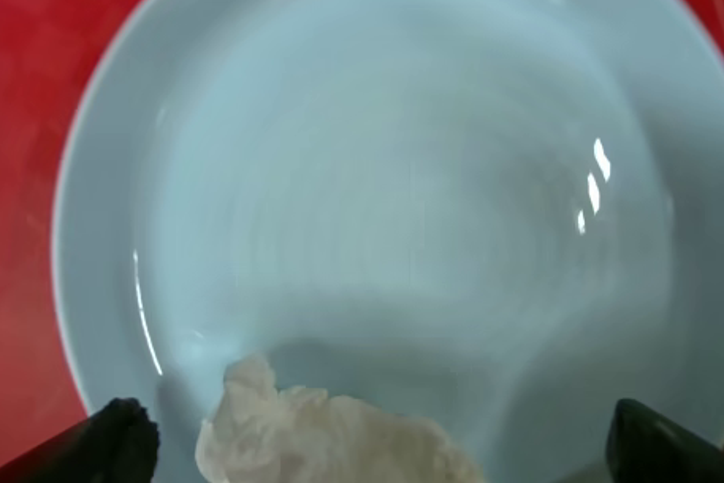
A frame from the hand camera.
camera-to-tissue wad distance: 0.11 metres.
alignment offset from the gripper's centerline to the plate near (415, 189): Right: 0.01 metres / up: 0.02 metres.
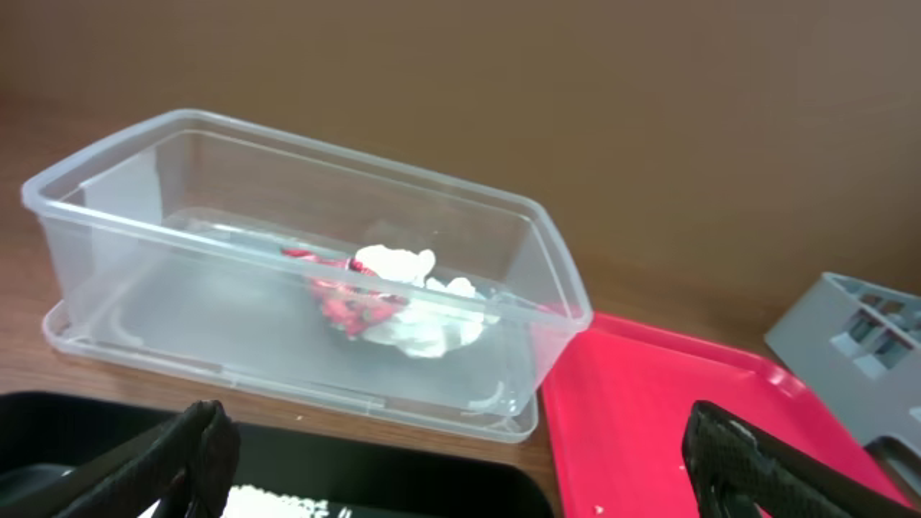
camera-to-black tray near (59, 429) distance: 0.21 metres.
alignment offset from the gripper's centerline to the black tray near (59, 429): Left: 0.18 metres / down: 0.09 metres.
